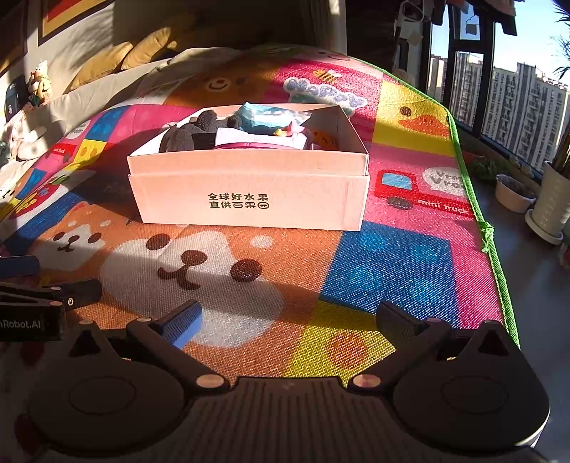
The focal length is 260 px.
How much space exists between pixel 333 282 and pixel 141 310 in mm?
129

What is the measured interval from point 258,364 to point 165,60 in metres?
1.257

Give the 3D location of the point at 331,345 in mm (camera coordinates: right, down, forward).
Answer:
(24, 57, 136)

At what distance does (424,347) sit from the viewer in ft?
0.219

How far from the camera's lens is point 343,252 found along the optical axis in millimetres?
194

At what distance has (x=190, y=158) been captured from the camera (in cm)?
18.3

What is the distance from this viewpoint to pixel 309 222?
210 millimetres

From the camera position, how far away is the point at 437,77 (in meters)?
2.530

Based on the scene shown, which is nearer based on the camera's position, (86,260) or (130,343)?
(130,343)

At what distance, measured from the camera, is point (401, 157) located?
1.097 ft

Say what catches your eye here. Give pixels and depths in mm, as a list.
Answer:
- cardboard box (249, 185): 192 mm

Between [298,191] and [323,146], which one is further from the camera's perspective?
[323,146]

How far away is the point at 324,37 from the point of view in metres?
0.675

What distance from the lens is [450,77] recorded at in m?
2.208

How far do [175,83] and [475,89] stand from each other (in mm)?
2879

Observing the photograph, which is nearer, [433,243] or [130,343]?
[130,343]

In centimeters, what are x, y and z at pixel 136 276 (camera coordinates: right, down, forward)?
(-11.2, 2.7, 17.4)

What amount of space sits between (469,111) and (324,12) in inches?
95.69
